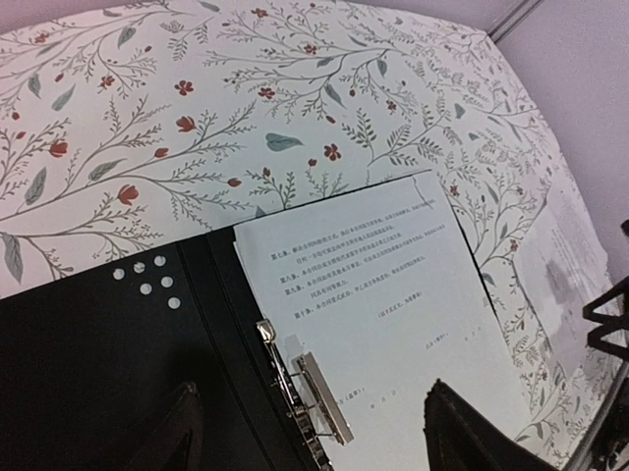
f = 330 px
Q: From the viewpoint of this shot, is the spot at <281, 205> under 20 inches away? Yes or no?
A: Yes.
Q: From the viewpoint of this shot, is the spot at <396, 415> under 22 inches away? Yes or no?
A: Yes.
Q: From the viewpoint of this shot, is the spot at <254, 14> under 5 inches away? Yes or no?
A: No.
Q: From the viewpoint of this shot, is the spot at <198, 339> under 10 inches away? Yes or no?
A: Yes.
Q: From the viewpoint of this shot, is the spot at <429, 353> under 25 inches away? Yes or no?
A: Yes.
